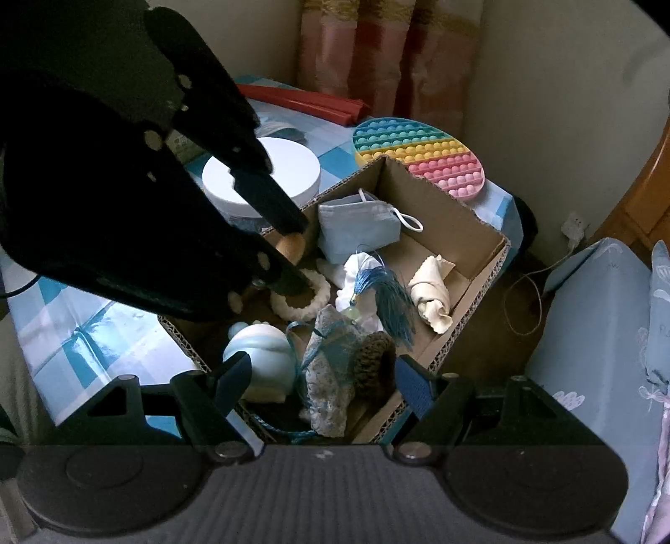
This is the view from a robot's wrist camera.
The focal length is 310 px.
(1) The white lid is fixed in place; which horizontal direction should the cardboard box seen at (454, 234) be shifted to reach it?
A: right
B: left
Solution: B
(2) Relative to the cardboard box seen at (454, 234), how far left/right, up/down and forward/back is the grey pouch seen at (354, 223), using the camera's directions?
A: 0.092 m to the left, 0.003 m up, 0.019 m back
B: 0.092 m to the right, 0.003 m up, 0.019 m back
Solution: A
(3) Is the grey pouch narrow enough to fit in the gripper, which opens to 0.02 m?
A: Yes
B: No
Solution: B
